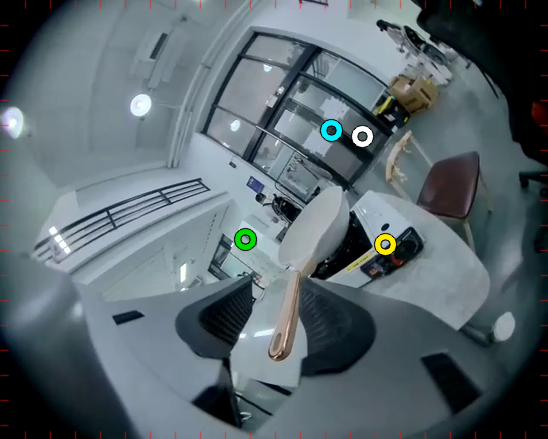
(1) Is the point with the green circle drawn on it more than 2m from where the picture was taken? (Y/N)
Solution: Y
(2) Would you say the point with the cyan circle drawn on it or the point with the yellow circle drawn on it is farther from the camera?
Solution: The point with the cyan circle drawn on it, I'd say.
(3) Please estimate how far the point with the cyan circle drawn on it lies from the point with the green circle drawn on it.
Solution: 3.26m
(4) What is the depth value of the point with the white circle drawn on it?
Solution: 2.17m, roughly.
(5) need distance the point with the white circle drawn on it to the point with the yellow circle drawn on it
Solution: My estimate is 3.05m.
